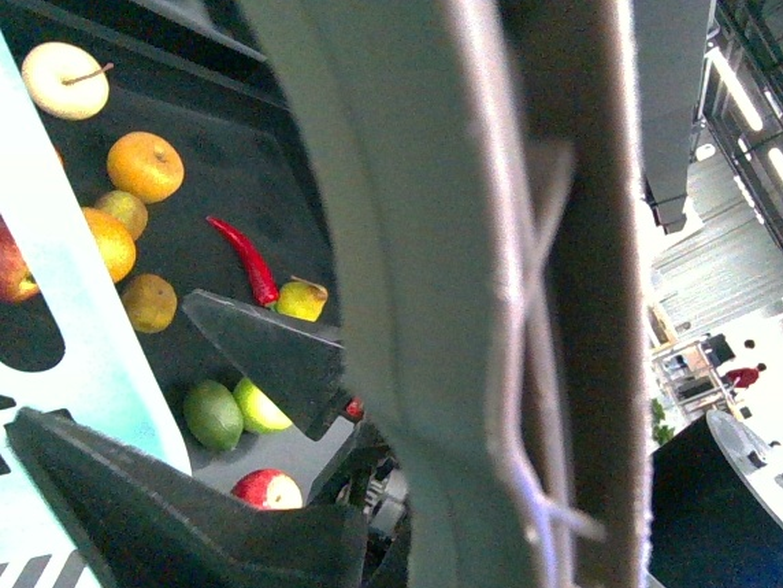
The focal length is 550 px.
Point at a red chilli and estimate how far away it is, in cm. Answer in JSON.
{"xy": [247, 261], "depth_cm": 72.0}
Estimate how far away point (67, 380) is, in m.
0.200
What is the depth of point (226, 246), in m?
0.718
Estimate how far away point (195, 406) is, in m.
0.539
